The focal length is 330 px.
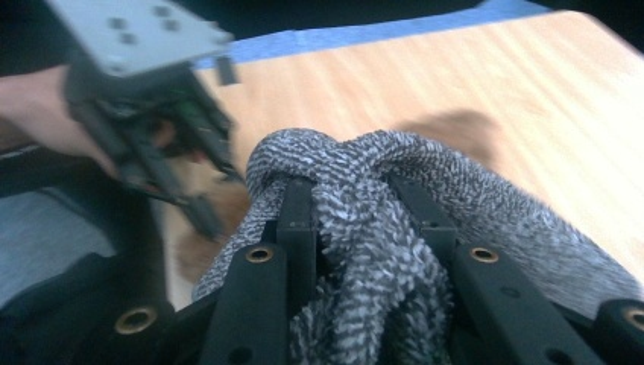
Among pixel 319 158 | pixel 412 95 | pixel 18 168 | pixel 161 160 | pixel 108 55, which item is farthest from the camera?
pixel 412 95

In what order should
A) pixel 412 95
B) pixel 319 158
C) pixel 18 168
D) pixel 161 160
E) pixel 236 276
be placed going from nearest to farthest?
pixel 236 276 → pixel 319 158 → pixel 161 160 → pixel 18 168 → pixel 412 95

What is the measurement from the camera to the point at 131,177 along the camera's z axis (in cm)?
18.9

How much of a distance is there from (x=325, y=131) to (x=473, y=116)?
16.1cm

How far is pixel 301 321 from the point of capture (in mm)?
75

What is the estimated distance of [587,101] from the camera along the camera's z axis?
1.218 feet

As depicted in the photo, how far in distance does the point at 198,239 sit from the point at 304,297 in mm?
219

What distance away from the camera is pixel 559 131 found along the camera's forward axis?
0.346 m

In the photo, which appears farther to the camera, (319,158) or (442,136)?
(442,136)

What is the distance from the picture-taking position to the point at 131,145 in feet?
0.619

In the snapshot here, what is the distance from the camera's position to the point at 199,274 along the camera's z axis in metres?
0.257

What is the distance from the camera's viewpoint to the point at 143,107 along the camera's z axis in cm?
18.9

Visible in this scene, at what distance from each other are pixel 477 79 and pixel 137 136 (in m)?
0.363

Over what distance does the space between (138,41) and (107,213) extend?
0.736 ft

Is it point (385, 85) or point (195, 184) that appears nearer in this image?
point (195, 184)

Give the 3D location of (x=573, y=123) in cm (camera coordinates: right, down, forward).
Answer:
(27.1, -6.2, 35.2)

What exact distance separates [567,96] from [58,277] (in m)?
0.531

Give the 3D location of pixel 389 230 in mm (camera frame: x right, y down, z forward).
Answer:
(17, 12, 81)

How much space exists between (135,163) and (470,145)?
29.5 cm

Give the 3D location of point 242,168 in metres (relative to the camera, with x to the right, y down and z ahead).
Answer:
(-0.075, -0.013, 0.312)

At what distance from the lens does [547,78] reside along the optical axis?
39.1 centimetres

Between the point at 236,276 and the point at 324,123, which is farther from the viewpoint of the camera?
the point at 324,123

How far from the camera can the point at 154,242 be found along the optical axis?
29.3 cm
